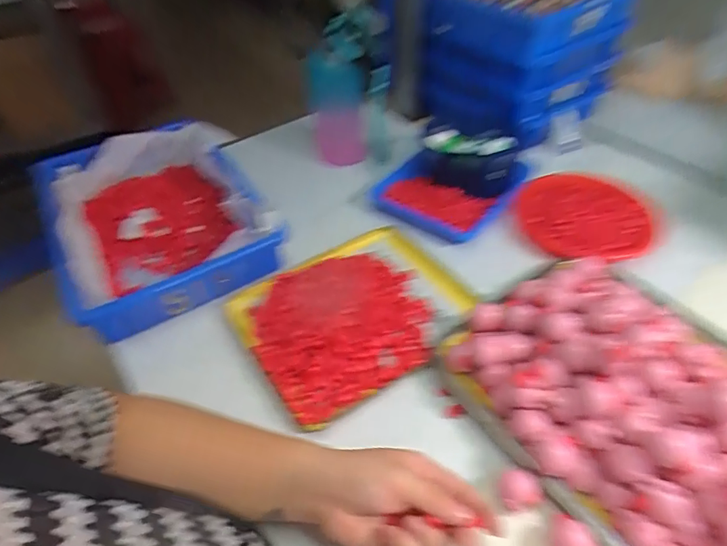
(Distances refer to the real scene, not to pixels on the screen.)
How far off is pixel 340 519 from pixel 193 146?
0.61m

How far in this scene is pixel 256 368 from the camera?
49.7cm

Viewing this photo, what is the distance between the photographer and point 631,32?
0.74 meters

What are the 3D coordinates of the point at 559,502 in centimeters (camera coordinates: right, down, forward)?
(16.0, 18.7, 38.0)

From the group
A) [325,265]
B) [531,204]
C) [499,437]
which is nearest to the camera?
[499,437]

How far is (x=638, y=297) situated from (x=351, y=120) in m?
0.61

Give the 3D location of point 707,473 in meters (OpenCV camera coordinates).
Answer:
(0.260, 0.152, 0.352)

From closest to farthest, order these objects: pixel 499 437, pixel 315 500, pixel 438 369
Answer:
1. pixel 315 500
2. pixel 499 437
3. pixel 438 369

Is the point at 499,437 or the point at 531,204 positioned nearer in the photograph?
the point at 499,437

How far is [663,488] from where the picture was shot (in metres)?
0.35

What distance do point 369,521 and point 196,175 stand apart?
1.875 feet

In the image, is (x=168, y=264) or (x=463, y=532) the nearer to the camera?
(x=463, y=532)

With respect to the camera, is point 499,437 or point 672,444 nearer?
point 672,444

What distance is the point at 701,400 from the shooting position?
1.225ft

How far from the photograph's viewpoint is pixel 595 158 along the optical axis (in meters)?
0.75

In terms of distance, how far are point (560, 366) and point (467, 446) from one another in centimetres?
11.2

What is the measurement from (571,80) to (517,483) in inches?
23.71

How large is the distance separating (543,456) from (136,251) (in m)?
0.56

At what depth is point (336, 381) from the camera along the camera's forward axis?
46.8cm

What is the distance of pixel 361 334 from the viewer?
0.50 metres

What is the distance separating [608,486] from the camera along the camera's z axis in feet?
1.23

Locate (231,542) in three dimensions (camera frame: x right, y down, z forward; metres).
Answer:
(-0.083, 0.169, 0.291)

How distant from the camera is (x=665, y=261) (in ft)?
1.90
